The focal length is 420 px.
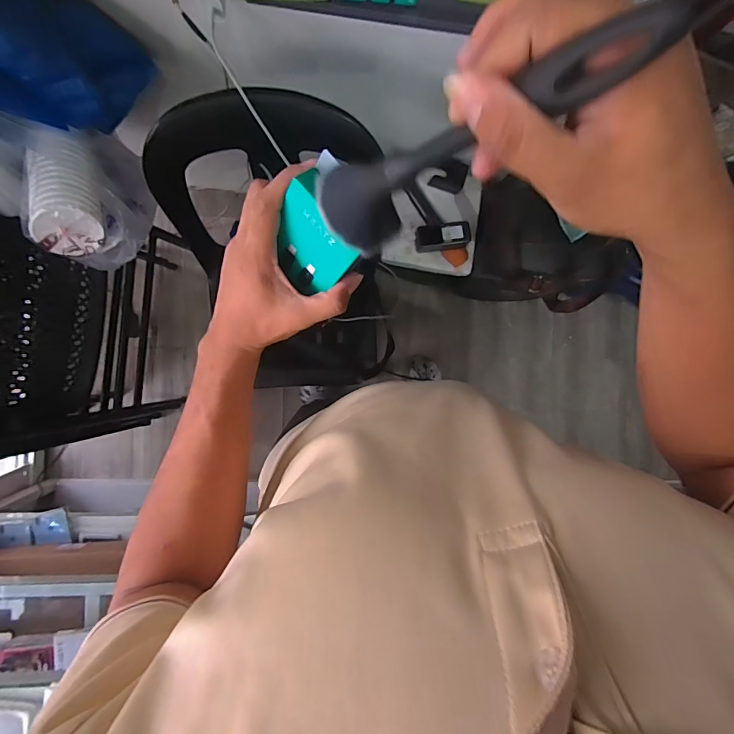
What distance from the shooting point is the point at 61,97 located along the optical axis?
0.633m

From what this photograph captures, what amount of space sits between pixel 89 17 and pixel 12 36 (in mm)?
113

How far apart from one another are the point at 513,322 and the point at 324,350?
721 mm

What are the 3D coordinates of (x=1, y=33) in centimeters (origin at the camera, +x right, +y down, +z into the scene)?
(-46.3, -42.3, 54.2)

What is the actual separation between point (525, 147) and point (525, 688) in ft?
0.643

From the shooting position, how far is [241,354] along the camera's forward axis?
0.374 meters

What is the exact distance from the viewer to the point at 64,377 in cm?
97.4

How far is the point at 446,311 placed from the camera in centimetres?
139.0

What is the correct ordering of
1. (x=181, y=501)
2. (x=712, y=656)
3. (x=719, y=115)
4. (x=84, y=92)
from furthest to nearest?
(x=84, y=92)
(x=719, y=115)
(x=181, y=501)
(x=712, y=656)

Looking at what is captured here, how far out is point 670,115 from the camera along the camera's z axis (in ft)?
0.513

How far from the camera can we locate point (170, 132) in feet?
2.064

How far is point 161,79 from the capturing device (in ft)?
2.378

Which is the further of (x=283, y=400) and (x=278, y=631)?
(x=283, y=400)

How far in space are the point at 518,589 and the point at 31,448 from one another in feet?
3.509

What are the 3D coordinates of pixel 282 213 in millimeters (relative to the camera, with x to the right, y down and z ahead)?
(-65, -118, 324)

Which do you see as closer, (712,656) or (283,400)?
(712,656)

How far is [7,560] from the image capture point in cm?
105.8

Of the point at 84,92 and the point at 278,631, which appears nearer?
the point at 278,631

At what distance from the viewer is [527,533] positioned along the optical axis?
183mm

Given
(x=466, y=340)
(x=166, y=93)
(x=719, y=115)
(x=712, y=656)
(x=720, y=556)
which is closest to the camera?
(x=712, y=656)

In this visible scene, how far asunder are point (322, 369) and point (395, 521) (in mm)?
886

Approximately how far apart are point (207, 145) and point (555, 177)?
660 millimetres

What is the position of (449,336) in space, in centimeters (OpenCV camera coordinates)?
(28.2, -10.5, 141.4)
